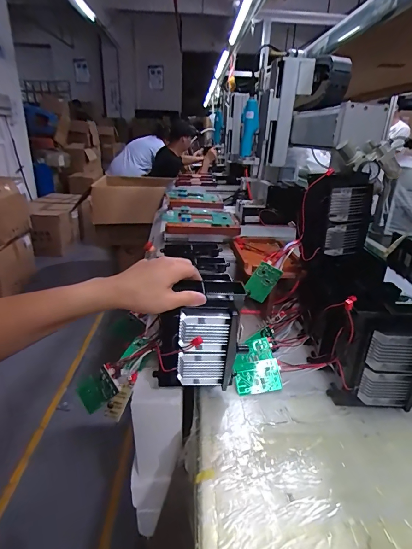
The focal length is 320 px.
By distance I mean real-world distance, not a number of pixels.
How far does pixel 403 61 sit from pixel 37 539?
222.4 cm

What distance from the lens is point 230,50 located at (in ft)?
7.229

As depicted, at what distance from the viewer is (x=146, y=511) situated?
26.68 inches

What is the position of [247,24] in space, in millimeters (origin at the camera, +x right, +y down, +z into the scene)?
(218, -1319, 1713)

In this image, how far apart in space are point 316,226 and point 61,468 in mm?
1316

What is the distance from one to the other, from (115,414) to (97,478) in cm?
87.5

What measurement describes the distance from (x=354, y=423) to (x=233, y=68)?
2.669 m

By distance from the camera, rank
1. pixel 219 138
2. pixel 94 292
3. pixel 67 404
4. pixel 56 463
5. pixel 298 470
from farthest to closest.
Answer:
pixel 219 138
pixel 67 404
pixel 56 463
pixel 298 470
pixel 94 292

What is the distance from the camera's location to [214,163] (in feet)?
9.283

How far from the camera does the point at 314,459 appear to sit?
0.482 metres

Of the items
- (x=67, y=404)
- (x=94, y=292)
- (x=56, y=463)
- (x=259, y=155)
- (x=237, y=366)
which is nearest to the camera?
(x=94, y=292)

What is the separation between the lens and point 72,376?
169.6 centimetres

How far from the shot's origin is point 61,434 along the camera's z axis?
1387mm

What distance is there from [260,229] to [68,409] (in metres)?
1.184

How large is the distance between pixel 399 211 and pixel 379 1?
107.9 cm

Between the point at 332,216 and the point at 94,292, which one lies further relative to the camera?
the point at 332,216

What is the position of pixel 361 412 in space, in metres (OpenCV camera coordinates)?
(0.269, 0.238, 0.559)

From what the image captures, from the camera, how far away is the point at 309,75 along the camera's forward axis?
0.901m

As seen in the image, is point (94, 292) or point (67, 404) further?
point (67, 404)

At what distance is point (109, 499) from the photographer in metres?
1.182

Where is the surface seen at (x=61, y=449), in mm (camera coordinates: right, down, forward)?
(-593, 720, 1337)

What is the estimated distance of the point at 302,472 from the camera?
0.462 m

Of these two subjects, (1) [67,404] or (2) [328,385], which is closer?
(2) [328,385]
